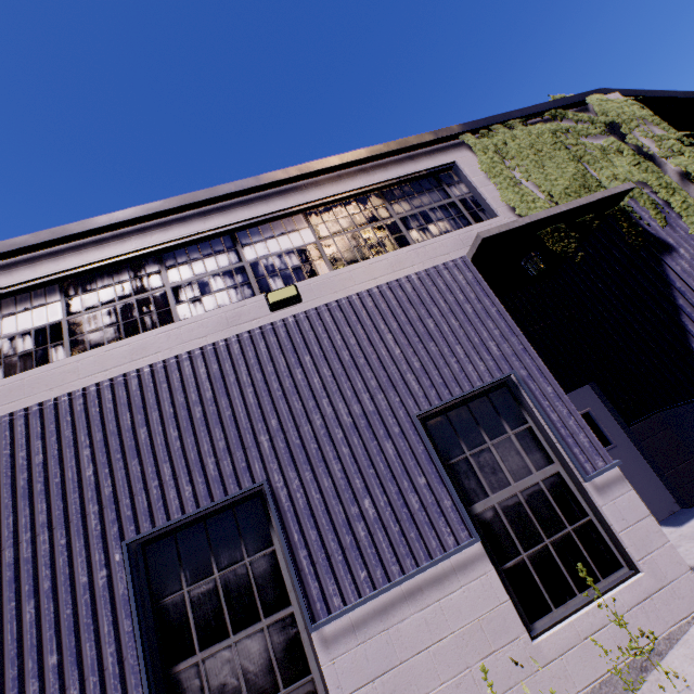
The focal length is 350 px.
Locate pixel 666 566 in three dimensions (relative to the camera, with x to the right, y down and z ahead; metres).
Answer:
(3.51, 2.42, 3.82)

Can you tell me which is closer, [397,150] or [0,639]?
[0,639]

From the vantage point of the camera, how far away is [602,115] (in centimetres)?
697

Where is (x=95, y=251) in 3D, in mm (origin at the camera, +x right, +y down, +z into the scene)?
(-3855, -1474, 5328)

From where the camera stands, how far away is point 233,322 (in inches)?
193

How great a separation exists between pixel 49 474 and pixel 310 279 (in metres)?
4.00

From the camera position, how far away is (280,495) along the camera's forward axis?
3977 millimetres

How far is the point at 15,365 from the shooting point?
466 cm

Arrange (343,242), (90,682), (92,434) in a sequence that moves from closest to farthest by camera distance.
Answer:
(90,682) < (92,434) < (343,242)

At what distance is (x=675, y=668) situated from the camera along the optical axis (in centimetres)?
332

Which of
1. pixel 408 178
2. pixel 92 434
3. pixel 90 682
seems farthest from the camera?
pixel 408 178

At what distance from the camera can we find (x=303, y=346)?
478 centimetres

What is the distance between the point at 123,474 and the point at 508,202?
6971mm

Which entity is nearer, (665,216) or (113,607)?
(113,607)

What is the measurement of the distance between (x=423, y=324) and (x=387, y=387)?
1.11 metres

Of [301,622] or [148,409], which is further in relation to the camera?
[148,409]

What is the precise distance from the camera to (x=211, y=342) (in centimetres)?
475

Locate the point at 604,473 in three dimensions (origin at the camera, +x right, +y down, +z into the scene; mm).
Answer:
(3125, 1533, 4211)

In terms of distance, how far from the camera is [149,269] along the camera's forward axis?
5.40 metres

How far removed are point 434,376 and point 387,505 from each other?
5.67 ft

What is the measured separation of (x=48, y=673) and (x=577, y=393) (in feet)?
28.1

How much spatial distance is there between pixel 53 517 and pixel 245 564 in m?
2.16

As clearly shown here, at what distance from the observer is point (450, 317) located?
199 inches
